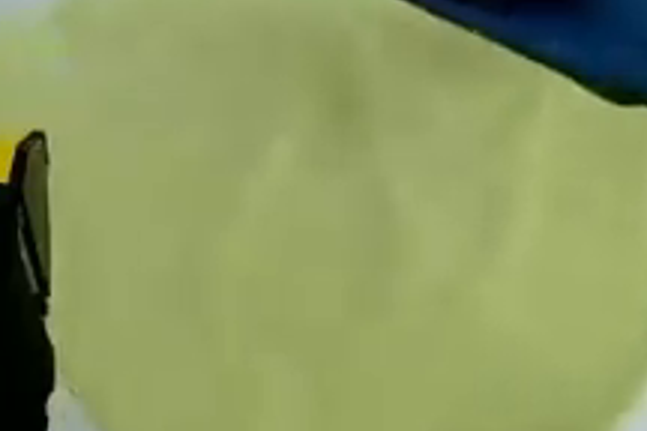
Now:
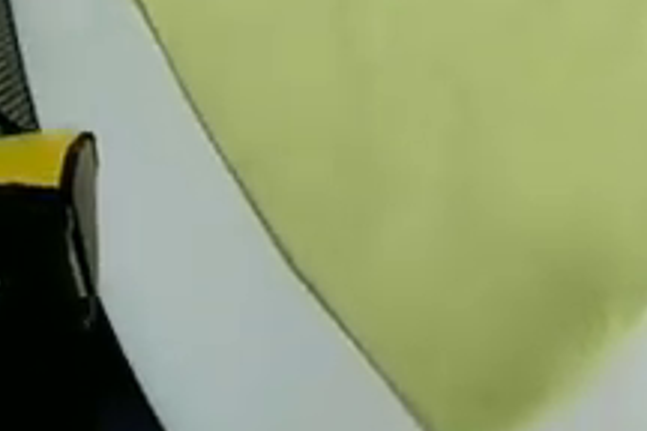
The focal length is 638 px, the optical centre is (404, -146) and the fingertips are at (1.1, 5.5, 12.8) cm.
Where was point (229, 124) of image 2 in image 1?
[114, 421]
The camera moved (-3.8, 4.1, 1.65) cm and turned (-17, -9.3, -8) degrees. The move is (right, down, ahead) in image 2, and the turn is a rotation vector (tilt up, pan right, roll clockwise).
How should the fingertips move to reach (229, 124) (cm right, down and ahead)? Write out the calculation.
Match in image 1: (114, 421)
Lens distortion: too large to triangulate
Depth ≈ 17.0 cm
Right of the camera ≈ -5.1 cm
Down from the camera ≈ 7.9 cm
Offset = (right, down, depth) − fingertips = (-5.1, 7.9, 17.0) − (1.1, 5.5, 12.8) = (-6.2, 2.4, 4.2) cm
Between the fingers? no
